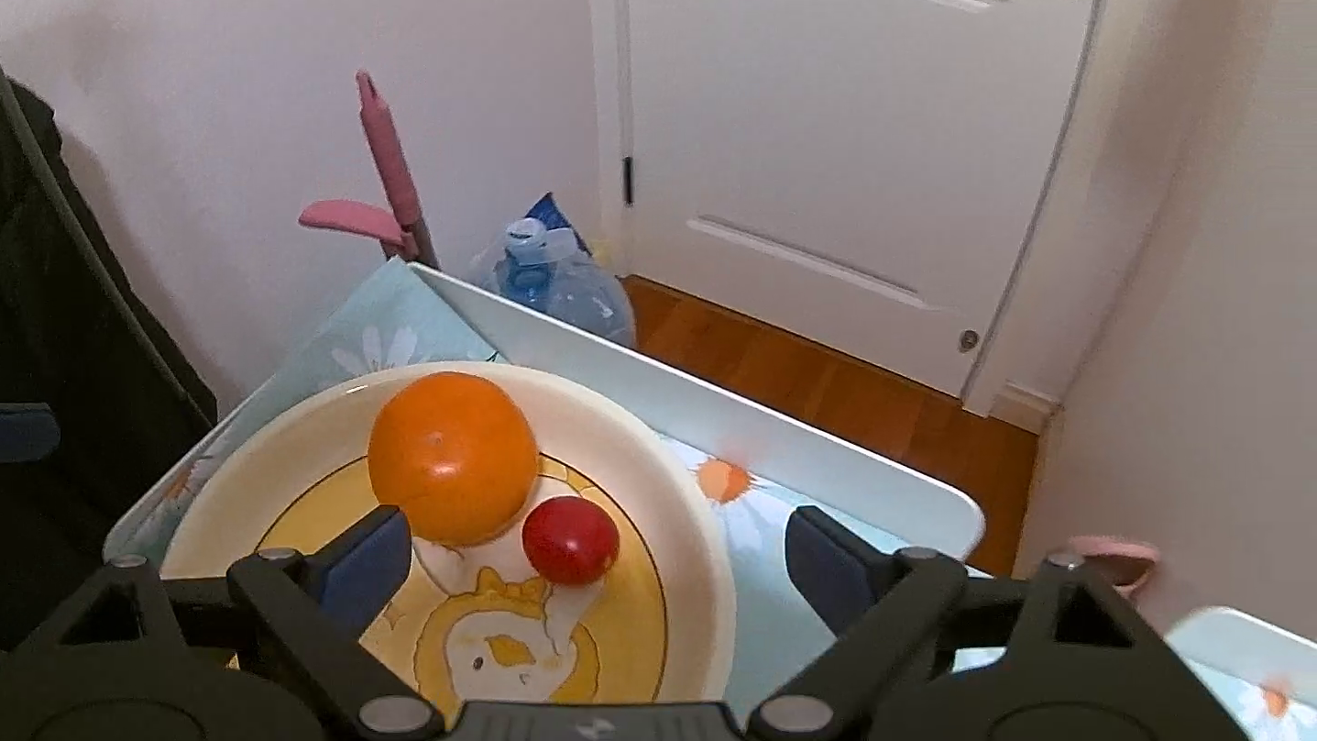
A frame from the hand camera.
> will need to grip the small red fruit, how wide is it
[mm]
33mm
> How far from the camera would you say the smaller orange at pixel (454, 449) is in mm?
223mm
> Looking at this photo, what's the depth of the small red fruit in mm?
220mm
